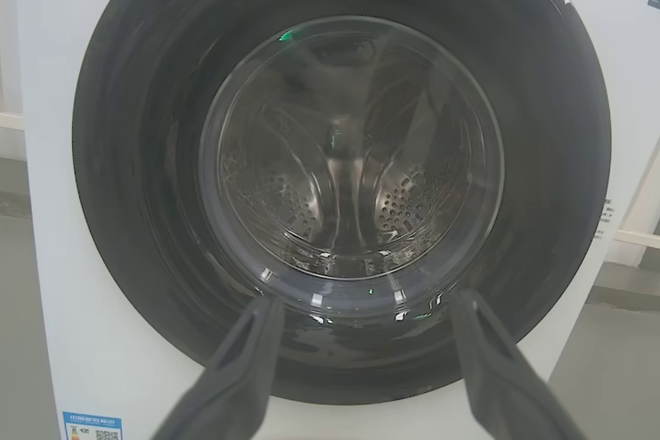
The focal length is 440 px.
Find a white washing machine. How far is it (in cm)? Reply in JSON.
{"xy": [333, 89], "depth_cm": 41.6}
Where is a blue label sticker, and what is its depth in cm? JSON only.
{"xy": [92, 432], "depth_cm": 52.5}
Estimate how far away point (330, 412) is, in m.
0.548
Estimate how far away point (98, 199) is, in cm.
37.9
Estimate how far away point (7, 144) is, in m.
1.287
